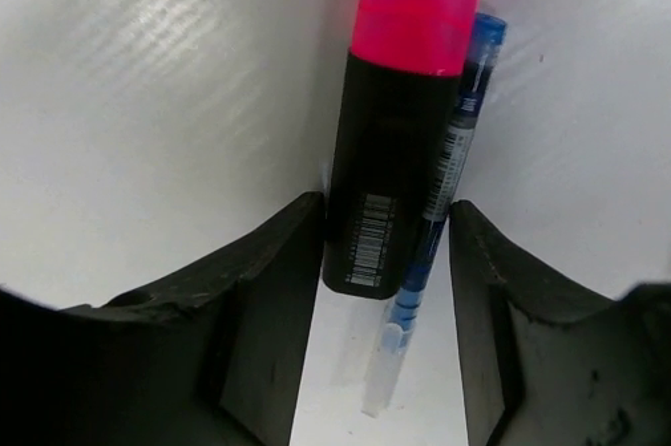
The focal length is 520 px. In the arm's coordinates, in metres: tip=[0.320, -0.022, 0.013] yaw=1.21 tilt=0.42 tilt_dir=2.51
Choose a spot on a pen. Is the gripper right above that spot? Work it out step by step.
Pen: pixel (449, 174)
Spot straight below the gripper: (384, 207)
Error right in the picture ≈ 0.018 m
Error up in the picture ≈ 0.011 m
Picture right, in the arm's axes = (cos(yaw), sin(yaw)) = (cos(1.21), sin(1.21)) = (0.353, 0.936)
Picture up, in the arm's axes = (-sin(yaw), cos(yaw)) = (-0.936, 0.353)
Move = error right × picture right + error up × picture up = 0.018 × (0.353, 0.936) + 0.011 × (-0.936, 0.353) = (-0.004, 0.021) m
Goal = tip + move = (0.320, -0.022) + (-0.004, 0.021) = (0.316, -0.001) m
Distance to move = √((-0.004)² + 0.021²) = 0.021 m
Lined up (within 0.02 m)? 0.021 ≥ 0.02, so no
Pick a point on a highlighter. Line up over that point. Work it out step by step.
Highlighter: pixel (399, 132)
Spot straight below the gripper: (384, 207)
Error right in the picture ≈ 0.004 m
Error up in the picture ≈ 0.028 m
Picture right, in the arm's axes = (cos(yaw), sin(yaw)) = (cos(1.21), sin(1.21)) = (0.353, 0.936)
Picture up, in the arm's axes = (-sin(yaw), cos(yaw)) = (-0.936, 0.353)
Move = error right × picture right + error up × picture up = 0.004 × (0.353, 0.936) + 0.028 × (-0.936, 0.353) = (-0.025, 0.014) m
Goal = tip + move = (0.320, -0.022) + (-0.025, 0.014) = (0.295, -0.008) m
Distance to move = √((-0.025)² + 0.014²) = 0.029 m
Lined up before the move (within 0.02 m)? 0.029 ≥ 0.02, so no
